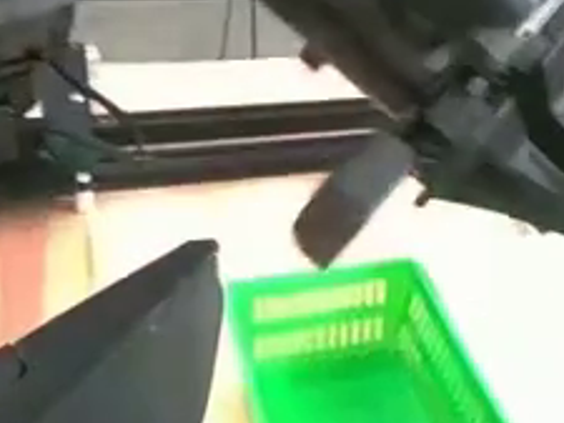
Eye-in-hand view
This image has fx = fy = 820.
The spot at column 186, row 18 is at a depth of 2.690 meters.
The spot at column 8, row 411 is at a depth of 0.066 meters.
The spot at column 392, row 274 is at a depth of 0.462 meters.
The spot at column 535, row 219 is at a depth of 0.325 meters.
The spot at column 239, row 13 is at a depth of 2.733 meters.
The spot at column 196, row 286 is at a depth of 0.097 meters.
